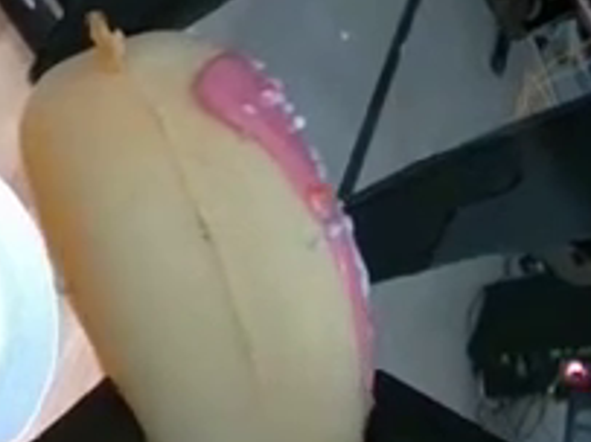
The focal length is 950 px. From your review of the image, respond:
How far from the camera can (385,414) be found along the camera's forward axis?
0.310ft

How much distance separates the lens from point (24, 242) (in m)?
0.589

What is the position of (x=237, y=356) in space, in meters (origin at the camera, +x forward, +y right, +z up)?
(0.091, -0.006, -0.013)

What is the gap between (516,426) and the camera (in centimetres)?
385.2

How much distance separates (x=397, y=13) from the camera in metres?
3.813

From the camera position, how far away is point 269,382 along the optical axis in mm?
91

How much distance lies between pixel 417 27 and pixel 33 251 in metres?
3.540

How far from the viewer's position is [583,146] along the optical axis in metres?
0.127

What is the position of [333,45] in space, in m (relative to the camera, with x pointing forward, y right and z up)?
(3.251, 0.113, 0.586)

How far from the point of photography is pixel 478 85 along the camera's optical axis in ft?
14.888

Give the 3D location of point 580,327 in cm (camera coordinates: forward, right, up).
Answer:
(371.6, 105.6, -40.4)

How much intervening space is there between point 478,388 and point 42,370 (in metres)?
3.400

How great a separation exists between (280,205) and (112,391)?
0.025m

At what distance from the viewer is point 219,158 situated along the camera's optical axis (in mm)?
93

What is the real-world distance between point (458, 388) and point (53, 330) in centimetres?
318.8

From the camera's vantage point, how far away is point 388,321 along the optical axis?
126.39 inches

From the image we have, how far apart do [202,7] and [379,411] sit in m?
0.062

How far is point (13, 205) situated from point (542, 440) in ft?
11.622
